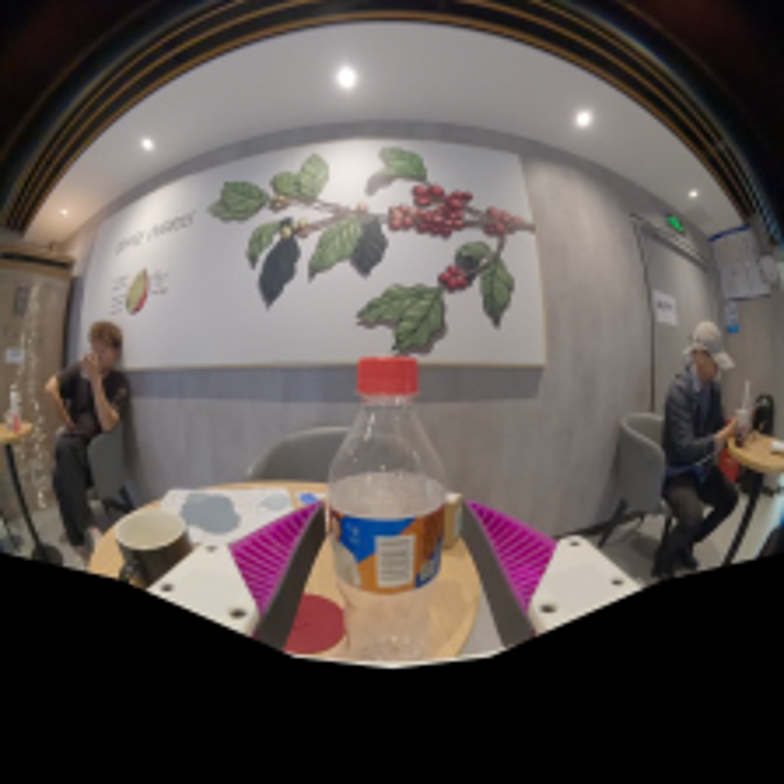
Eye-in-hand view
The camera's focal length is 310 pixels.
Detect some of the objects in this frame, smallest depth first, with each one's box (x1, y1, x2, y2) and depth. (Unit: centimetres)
red round coaster: [284, 595, 343, 654]; 21.9 cm
white paper sheet: [161, 486, 294, 546]; 41.0 cm
gray chair: [598, 413, 672, 550]; 106.6 cm
gray chair: [245, 427, 350, 483]; 113.6 cm
coffee plant wall picture: [88, 140, 546, 368]; 122.7 cm

